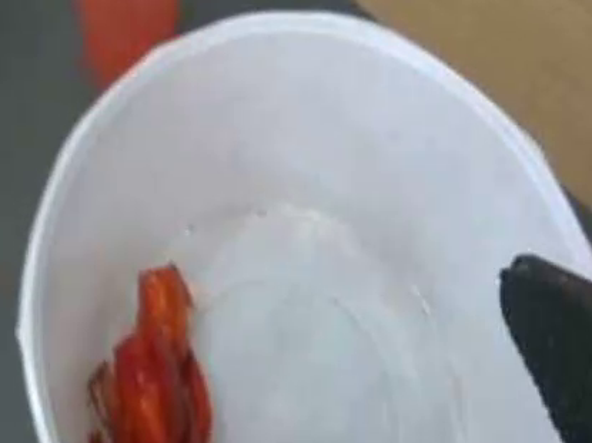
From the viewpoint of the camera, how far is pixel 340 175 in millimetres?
384

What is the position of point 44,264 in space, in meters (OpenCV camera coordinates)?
(-0.100, 0.012, 0.263)

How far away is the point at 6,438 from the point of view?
317mm

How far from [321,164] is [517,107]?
16.4 cm

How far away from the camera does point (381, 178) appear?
378 millimetres

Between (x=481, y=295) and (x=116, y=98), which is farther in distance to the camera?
(x=481, y=295)

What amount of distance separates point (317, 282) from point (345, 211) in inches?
1.30

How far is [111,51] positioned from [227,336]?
0.144 m

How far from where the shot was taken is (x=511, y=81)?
1.616 feet

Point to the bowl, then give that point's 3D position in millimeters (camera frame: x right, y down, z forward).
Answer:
[308, 361], at (5, 55, 367)

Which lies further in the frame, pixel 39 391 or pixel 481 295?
pixel 481 295

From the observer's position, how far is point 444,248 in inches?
14.57

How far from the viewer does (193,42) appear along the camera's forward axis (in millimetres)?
325

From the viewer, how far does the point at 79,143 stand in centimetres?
28.6

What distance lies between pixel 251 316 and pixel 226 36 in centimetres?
11.1

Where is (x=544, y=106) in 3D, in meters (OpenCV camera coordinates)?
(0.155, -0.055, 0.489)

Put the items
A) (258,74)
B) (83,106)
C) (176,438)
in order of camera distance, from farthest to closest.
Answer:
(83,106) > (258,74) > (176,438)

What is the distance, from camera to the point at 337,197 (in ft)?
1.280
